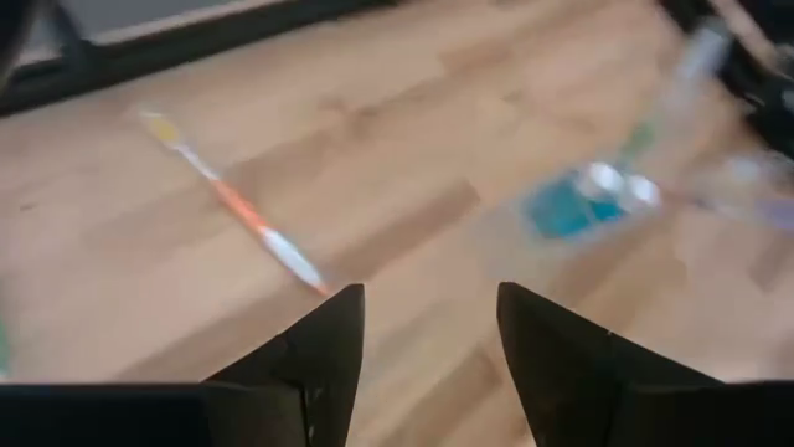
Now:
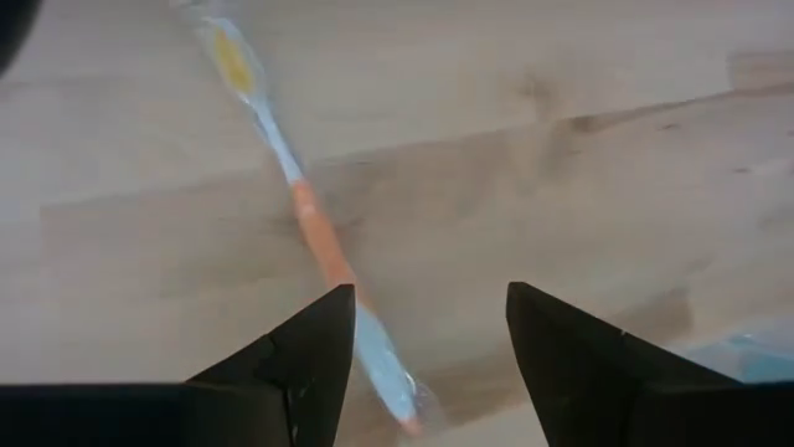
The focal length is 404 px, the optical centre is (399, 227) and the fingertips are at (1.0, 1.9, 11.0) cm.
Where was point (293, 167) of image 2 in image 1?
[212, 173]
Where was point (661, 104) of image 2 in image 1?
[410, 90]
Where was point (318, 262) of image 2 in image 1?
[242, 218]
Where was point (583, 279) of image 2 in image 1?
[397, 190]
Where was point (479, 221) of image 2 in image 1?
[325, 176]
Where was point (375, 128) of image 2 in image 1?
[252, 144]
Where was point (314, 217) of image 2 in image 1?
[232, 196]
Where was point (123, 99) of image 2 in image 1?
[110, 164]
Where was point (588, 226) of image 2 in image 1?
[390, 162]
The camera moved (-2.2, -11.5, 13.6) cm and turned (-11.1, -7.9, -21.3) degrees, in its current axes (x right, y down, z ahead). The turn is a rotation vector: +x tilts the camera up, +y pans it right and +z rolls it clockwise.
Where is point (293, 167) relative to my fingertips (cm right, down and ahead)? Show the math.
Same point in image 1: (212, 173)
Lens distortion: small
Corrected for the turn = (212, 173) rotated by (11.1, 7.9, 21.3) degrees = (312, 40)
Parallax in y = 40 − 167 = -127 px
Pixels from centre = 40 − 227 = -187 px
Depth = (focal length × move down − pixels from centre × move ahead) ÷ parallax = (404 × (-11.5) − (-187) × 13.6) ÷ (-127) = (-4646 − (-2543.2)) ÷ (-127) = -2102.8 ÷ (-127) = 16.6 cm
Right of the camera = (x − centre x) × depth ÷ focal length = (293 − 399) × 16.6 ÷ 404 = -4.4 cm
Down from the camera = (y − centre y) × depth ÷ focal length = (167 − 227) × 16.6 ÷ 404 = -2.5 cm
From the fingertips = (right, down, depth) − fingertips = (-4.4, -2.5, 16.6) − (1.0, 1.9, 11.0) = (-5.4, -4.4, 5.6) cm
Between the fingers? no
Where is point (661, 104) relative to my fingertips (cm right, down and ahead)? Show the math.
Same point in image 1: (410, 90)
Lens distortion: small
Corrected for the turn = (410, 90) rotated by (11.1, 7.9, 21.3) degrees = (539, 19)
Parallax in x = 539 − 661 = -122 px
Pixels from centre = 539 − 399 = 140 px
Depth = (focal length × move right − pixels from centre × move ahead) ÷ parallax = (404 × (-2.2) − 140 × 13.6) ÷ (-122) = (-888.8 − 1904) ÷ (-122) = -2792.8 ÷ (-122) = 22.9 cm
Right of the camera ≈ 15.1 cm
Down from the camera ≈ -7.1 cm
From the fingertips = (right, down, depth) − fingertips = (15.1, -7.1, 22.9) − (1.0, 1.9, 11.0) = (14.1, -9.0, 11.9) cm
Between the fingers? no
